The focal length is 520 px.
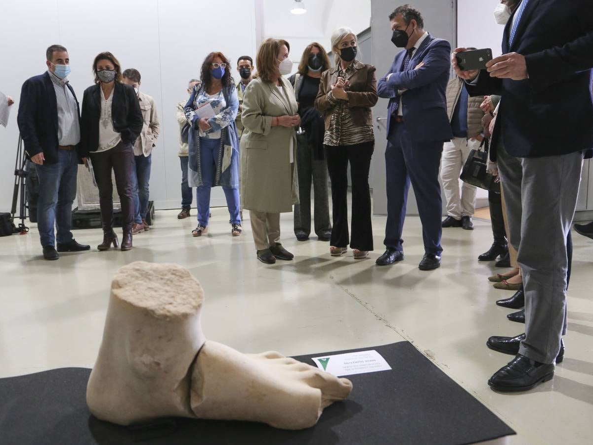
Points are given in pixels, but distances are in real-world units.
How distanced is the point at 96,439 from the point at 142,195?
443cm

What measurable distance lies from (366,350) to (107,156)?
2.96 metres

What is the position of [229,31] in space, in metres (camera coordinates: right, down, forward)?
(-0.91, -2.60, 7.08)

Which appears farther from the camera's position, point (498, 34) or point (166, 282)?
point (498, 34)

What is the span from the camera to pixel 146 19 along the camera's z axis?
268 inches

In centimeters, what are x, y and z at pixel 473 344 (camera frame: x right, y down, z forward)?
(70, 48, 206)

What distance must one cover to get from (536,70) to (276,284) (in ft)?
6.18

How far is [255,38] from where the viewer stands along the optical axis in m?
7.14

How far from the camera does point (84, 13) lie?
21.6ft

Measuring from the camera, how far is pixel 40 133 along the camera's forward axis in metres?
3.87

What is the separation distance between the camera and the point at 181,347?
4.24 feet

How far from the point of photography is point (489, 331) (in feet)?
7.21

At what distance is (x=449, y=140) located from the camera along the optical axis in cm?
318

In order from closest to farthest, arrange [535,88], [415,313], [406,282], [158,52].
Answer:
1. [535,88]
2. [415,313]
3. [406,282]
4. [158,52]

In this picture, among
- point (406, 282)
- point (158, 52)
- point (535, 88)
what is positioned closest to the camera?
point (535, 88)

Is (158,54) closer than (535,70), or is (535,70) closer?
(535,70)

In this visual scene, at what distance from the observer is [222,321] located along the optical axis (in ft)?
7.86

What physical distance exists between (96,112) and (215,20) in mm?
3610

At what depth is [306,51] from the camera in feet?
12.5

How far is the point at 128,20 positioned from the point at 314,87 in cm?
396

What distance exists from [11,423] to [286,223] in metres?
4.14

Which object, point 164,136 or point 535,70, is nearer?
point 535,70

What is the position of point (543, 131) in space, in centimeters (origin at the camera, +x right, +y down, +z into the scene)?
(76, -28, 160)
